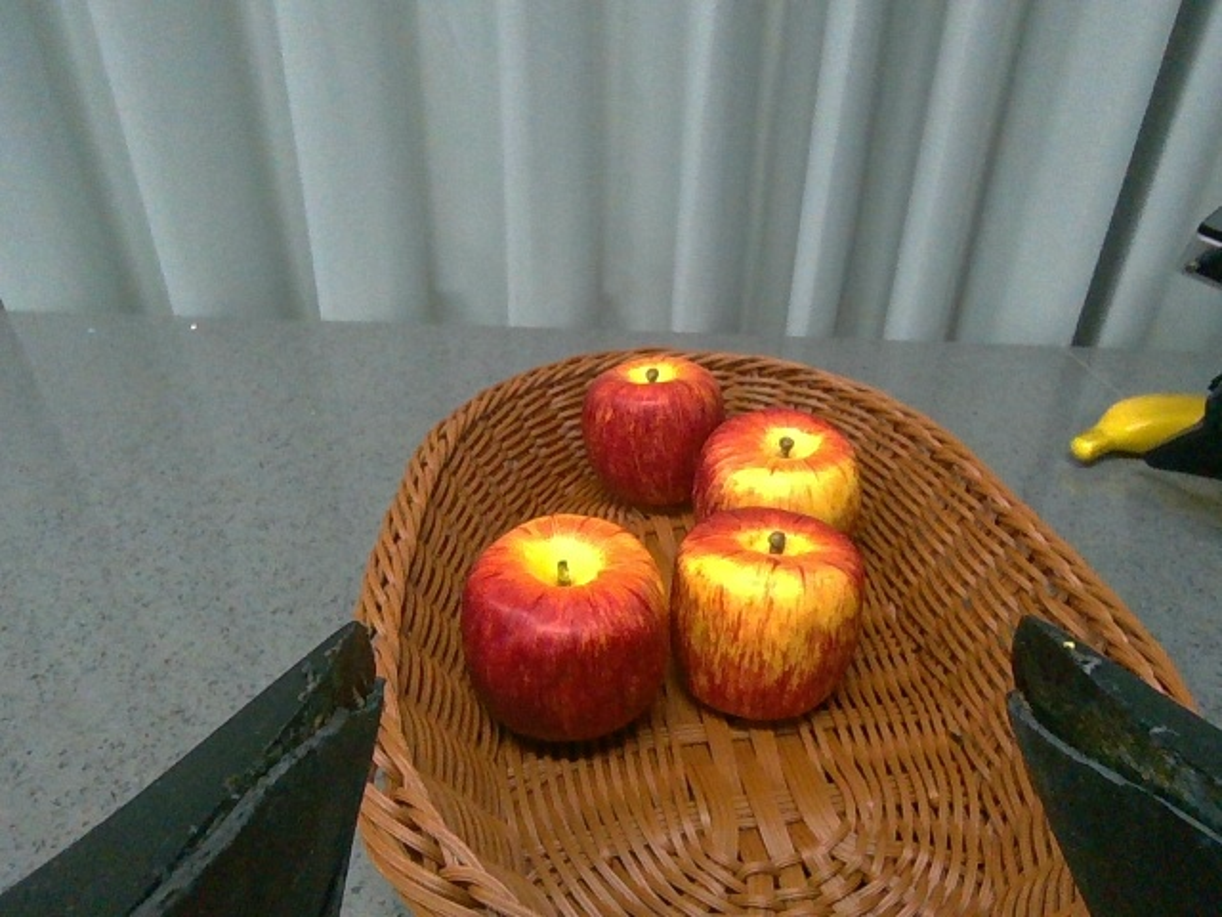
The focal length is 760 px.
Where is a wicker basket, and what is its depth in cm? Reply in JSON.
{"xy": [888, 803], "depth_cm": 23.8}
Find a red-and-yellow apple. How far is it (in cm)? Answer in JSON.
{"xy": [652, 409], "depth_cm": 34.3}
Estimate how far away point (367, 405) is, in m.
0.515
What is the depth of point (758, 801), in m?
0.239
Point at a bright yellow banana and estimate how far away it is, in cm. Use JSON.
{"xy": [1138, 421], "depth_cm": 45.9}
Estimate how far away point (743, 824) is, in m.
0.232
